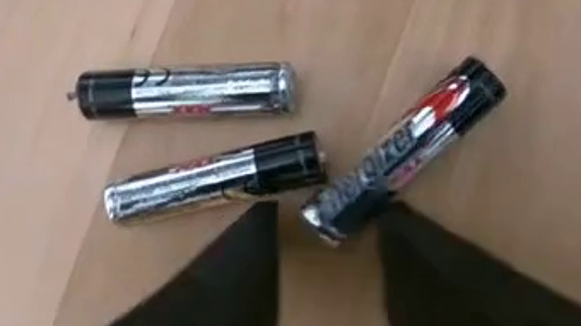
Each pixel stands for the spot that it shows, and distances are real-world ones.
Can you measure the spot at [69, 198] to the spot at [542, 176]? 86 mm
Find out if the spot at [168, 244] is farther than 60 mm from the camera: Yes
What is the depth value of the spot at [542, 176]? 93 mm
